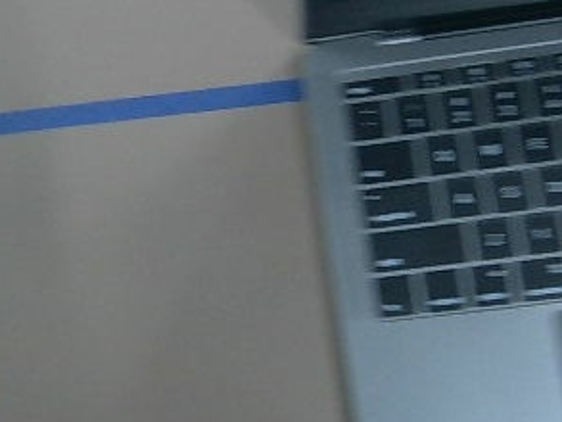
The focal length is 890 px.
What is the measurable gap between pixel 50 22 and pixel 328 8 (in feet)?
0.410

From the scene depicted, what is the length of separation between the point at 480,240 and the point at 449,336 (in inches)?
1.66

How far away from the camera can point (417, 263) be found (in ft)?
1.250

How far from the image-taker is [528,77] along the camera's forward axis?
39.1 cm

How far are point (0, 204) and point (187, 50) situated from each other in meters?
0.108

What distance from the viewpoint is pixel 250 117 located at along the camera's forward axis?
0.393m

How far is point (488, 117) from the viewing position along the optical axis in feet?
1.274

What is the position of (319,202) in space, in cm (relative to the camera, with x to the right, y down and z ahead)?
(1.6, -0.4, 38.8)

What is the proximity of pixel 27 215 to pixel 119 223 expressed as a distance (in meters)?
0.042

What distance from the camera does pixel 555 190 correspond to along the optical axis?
0.384m

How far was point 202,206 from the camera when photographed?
0.388 meters

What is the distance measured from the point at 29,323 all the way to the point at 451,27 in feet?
0.734

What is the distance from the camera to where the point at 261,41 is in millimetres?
397

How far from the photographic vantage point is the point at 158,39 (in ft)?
1.305

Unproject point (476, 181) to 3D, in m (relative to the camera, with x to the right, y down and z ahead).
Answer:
(0.082, -0.012, 0.385)

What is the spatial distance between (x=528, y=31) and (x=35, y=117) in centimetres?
21.7

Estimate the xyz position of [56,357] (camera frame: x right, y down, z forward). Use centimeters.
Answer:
(-9.8, 6.4, 38.1)

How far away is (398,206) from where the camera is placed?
38.4 centimetres
